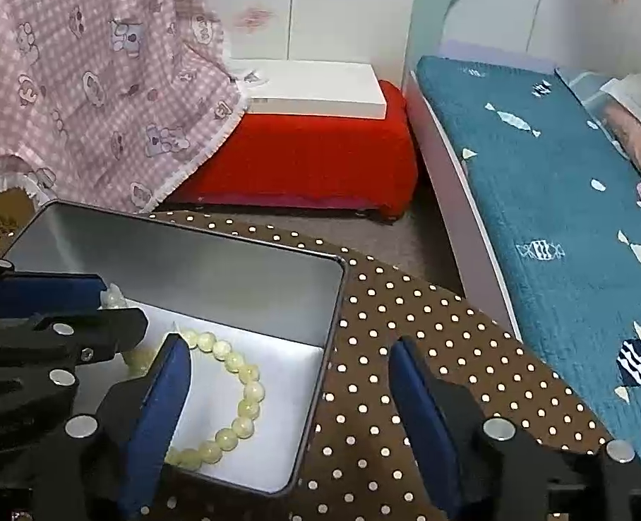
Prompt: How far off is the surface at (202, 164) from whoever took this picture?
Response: About 107.9 cm.

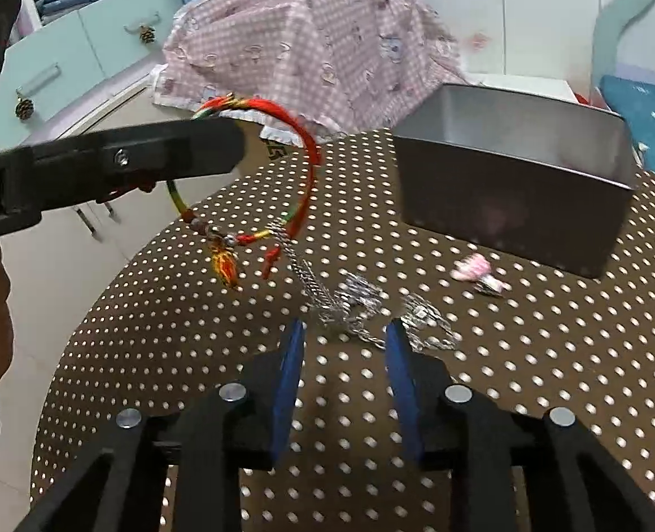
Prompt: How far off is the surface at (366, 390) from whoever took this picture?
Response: About 16.4 cm.

